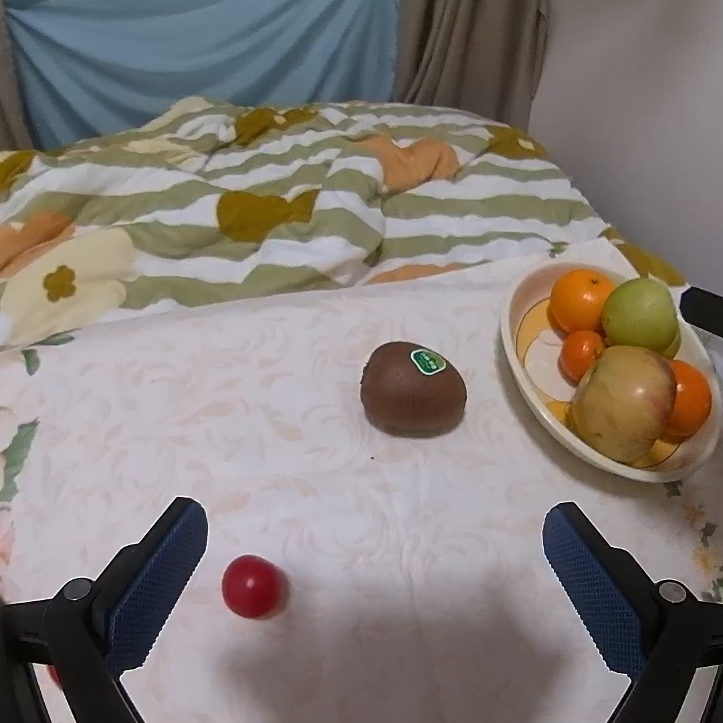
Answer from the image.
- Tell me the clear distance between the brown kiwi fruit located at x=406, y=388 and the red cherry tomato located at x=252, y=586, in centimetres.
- approx. 9.9 cm
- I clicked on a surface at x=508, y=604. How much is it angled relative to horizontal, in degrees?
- approx. 0 degrees
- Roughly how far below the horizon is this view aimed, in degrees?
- approx. 53 degrees
